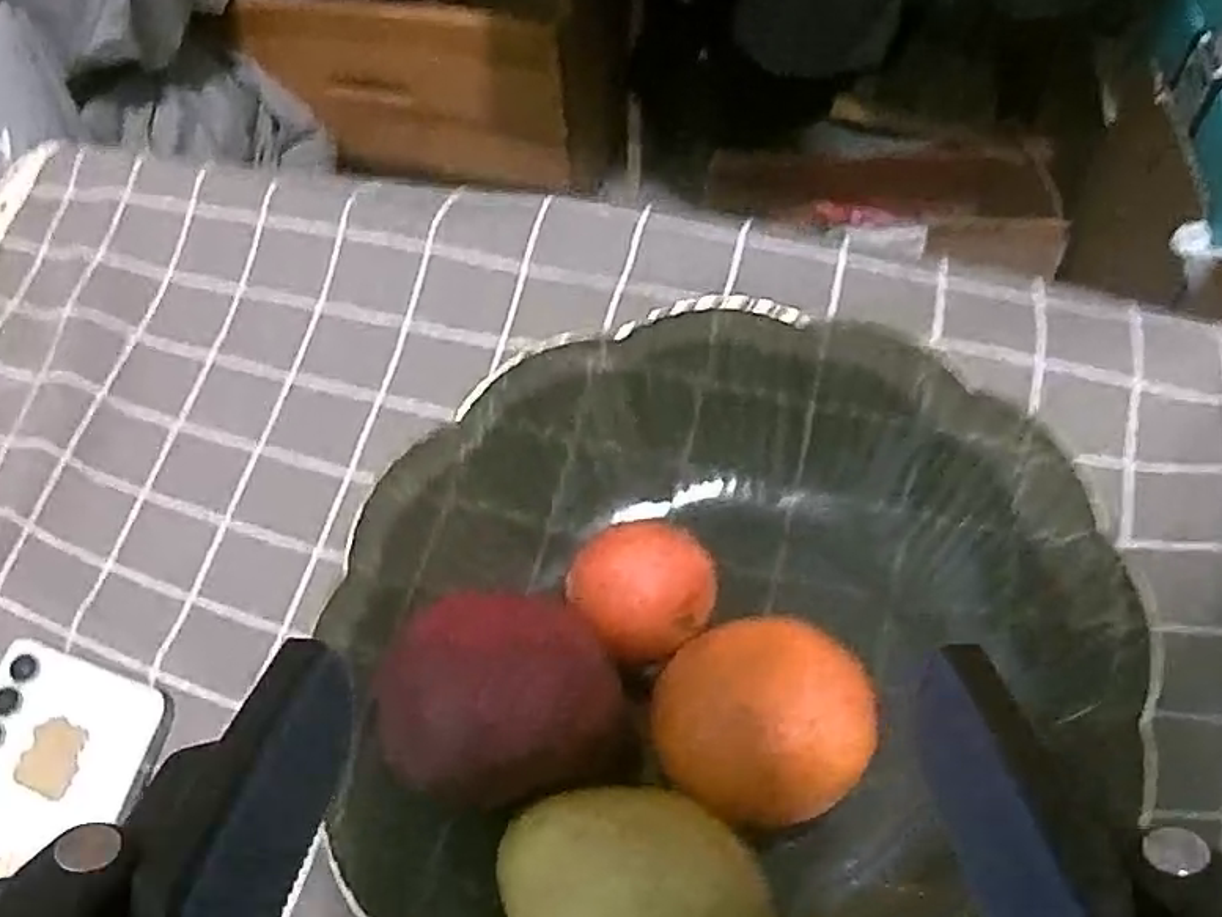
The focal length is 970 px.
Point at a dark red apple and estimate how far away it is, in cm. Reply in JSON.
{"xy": [497, 699], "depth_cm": 23.5}
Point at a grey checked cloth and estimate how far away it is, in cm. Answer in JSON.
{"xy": [123, 428], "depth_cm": 35.6}
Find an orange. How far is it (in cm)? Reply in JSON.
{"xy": [760, 713], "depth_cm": 24.1}
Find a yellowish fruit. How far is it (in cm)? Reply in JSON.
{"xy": [637, 905], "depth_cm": 20.3}
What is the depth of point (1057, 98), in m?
0.758
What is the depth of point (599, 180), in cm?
90.5
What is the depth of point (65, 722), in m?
0.281
